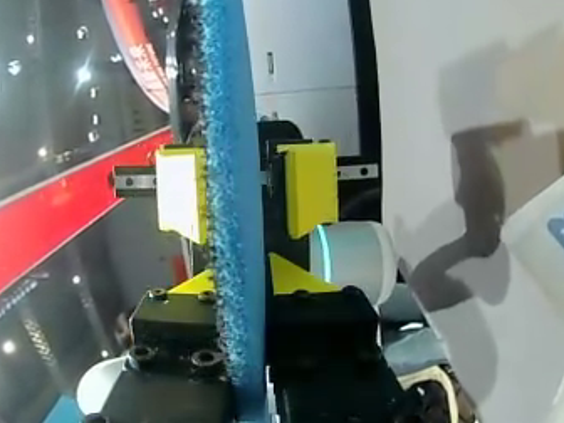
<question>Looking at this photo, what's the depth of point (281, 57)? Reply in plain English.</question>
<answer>Around 2.34 meters.</answer>
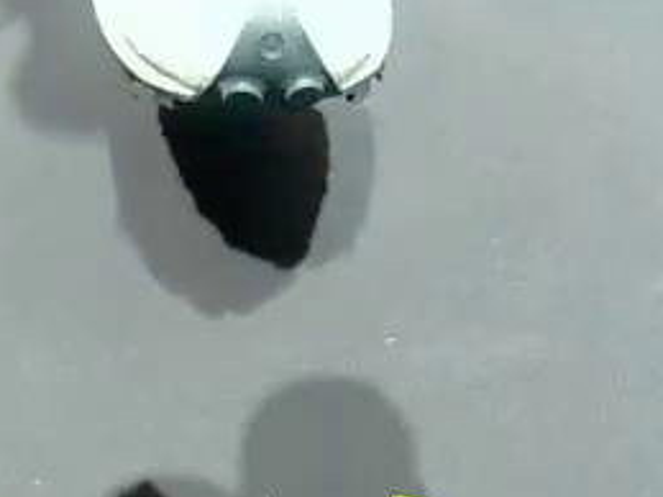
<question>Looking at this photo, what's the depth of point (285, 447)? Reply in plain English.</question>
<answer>Around 0.21 meters.</answer>
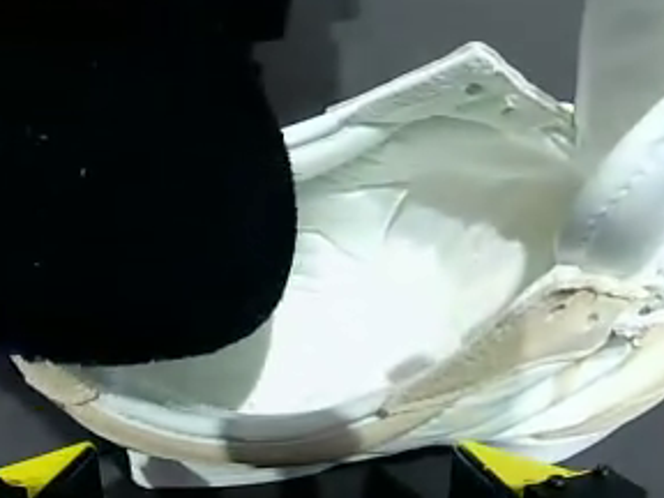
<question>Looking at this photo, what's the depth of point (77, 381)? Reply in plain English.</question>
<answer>Around 0.08 meters.</answer>
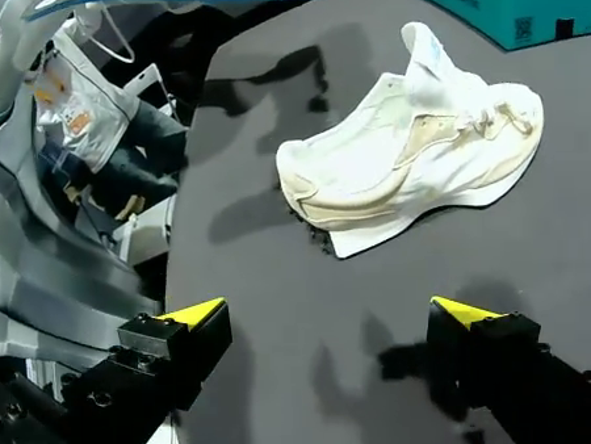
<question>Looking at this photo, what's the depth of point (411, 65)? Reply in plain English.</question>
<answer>Around 0.15 meters.</answer>
